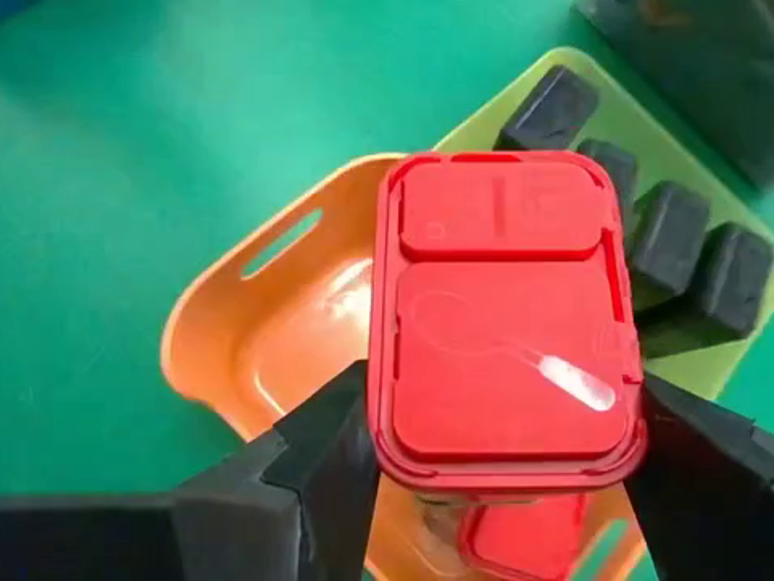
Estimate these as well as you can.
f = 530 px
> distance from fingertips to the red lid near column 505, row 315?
1.0 inches
